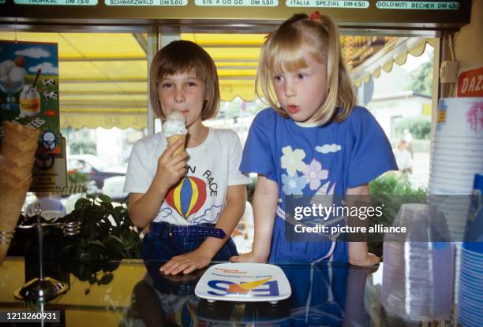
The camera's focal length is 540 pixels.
The actual distance between the white t-shirt with balloon print seen at x=196, y=181 and the young girl with blonde hair seen at x=309, y=139 is close to 0.37 m.
The actual distance between the ice cream cone seen at x=175, y=130 and the stack of plastic cups seen at x=419, y=266 is close to 0.68 m.
The maximum extent of the stack of plastic cups seen at x=419, y=266 is roughly 0.24 m.
The span of the young girl with blonde hair seen at x=309, y=139 from edge to edge is 0.36 m.
